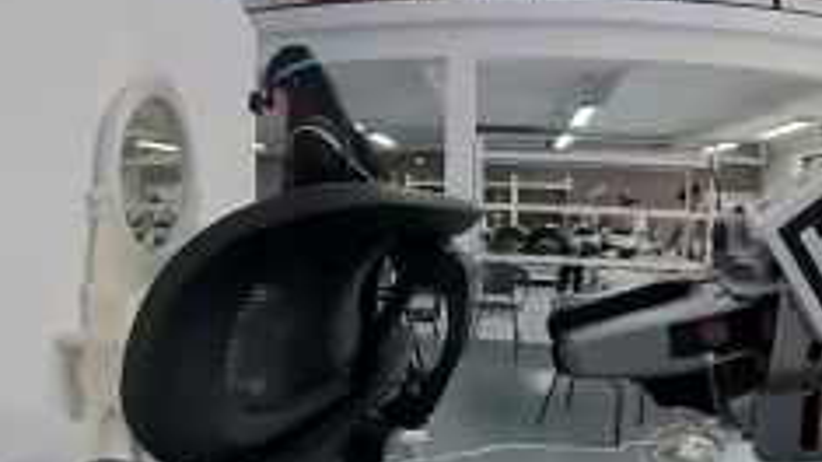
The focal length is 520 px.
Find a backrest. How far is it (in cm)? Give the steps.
Location: (250, 330)
Endpoints: (128, 411), (464, 204)
Apparent size = sqrt((464 - 128)^2 + (411 - 204)^2) = 395 px
True size: about 21.0 cm
Depth = focal length * true size / apparent size = 520 * 21.0 / 395 = 27.6 cm
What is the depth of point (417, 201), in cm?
27.3
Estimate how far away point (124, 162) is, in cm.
163.0
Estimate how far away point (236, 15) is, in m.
2.333
